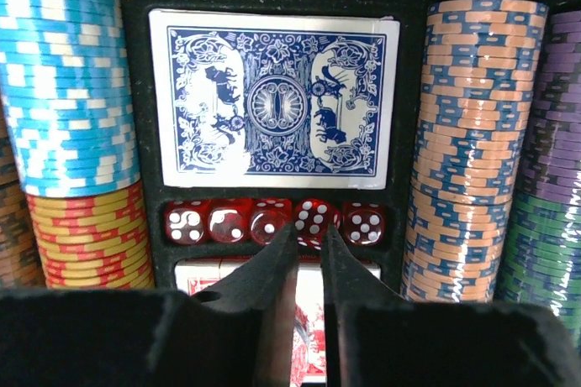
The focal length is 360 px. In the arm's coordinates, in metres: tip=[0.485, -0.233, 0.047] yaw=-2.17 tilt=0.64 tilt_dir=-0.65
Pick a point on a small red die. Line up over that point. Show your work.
Small red die: at (272, 210)
Going straight down, the gripper lands at: (312, 225)
Error right in the image ≈ -0.017 m
Error up in the image ≈ 0.007 m
Image right, in the arm's axes = (cos(yaw), sin(yaw)) = (cos(-2.17), sin(-2.17)) = (-0.564, -0.826)
Image up, in the arm's axes = (-sin(yaw), cos(yaw)) = (0.826, -0.564)
Move = error right * image right + error up * image up = -0.017 * (-0.564, -0.826) + 0.007 * (0.826, -0.564) = (0.015, 0.010) m
Target = tip + move = (0.485, -0.233) + (0.015, 0.010) = (0.500, -0.223) m
Length of the move = sqrt(0.015^2 + 0.010^2) = 0.018 m
Lined up to begin with (within 0.02 m)? 0.018 < 0.02, so yes
